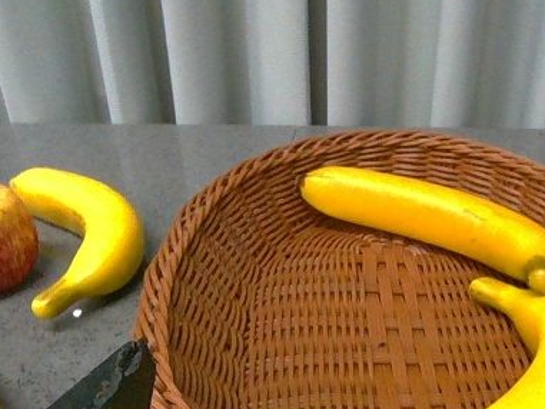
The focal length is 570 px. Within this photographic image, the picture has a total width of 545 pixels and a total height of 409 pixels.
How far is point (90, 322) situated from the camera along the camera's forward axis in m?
0.35

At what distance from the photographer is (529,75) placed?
0.62 m

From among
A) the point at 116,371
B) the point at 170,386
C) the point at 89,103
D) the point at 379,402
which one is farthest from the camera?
the point at 89,103

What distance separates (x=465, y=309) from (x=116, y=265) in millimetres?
216

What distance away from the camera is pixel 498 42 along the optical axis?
61.0 centimetres

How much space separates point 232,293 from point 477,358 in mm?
142

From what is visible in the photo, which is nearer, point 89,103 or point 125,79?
point 125,79

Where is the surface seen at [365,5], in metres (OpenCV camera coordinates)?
(0.097, -0.206, 0.589)

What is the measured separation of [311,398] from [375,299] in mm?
86

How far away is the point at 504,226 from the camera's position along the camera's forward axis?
1.095 ft

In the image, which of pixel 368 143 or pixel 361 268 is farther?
pixel 368 143

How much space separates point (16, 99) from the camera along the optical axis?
2.196 ft

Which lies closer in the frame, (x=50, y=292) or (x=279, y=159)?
(x=50, y=292)

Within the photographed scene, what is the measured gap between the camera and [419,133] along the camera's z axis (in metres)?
0.42

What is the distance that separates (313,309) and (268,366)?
0.175 ft

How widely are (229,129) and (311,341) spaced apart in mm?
369

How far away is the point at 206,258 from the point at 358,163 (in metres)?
0.15

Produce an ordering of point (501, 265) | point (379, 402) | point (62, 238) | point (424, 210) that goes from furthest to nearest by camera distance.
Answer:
point (62, 238)
point (424, 210)
point (501, 265)
point (379, 402)

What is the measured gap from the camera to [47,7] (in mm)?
638

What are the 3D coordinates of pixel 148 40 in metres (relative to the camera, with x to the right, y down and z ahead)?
(-0.137, -0.182, 0.654)

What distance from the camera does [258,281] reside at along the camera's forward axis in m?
0.36

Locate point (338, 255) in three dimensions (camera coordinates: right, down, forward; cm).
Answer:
(4.5, 3.5, 38.5)

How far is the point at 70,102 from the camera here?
27.35 inches
